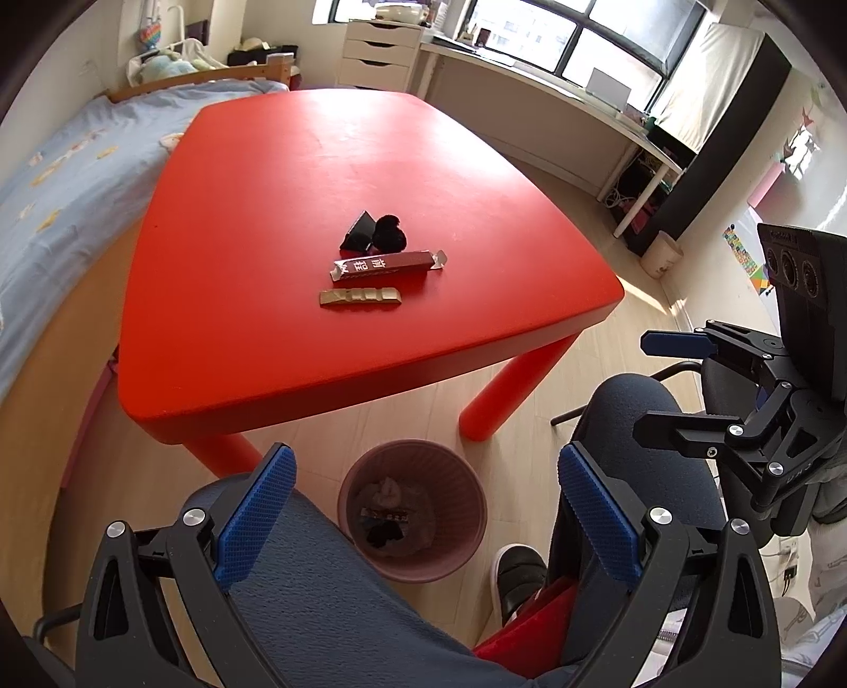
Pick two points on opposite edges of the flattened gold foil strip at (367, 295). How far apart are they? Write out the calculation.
Physical size ≈ 6.0 cm
Edges: (319, 297), (400, 295)
Size in the image = √((400 − 319)² + (297 − 295)²) = 81 px
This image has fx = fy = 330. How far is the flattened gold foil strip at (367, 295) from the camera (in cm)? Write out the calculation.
Distance = focal length × physical size / size in the image = 330 × 6.0 / 81 = 24.4 cm
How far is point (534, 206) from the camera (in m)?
0.397
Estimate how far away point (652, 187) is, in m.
1.237
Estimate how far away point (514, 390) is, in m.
0.546
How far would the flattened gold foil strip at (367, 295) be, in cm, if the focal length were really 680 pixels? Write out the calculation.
Distance = focal length × physical size / size in the image = 680 × 6.0 / 81 = 50.4 cm
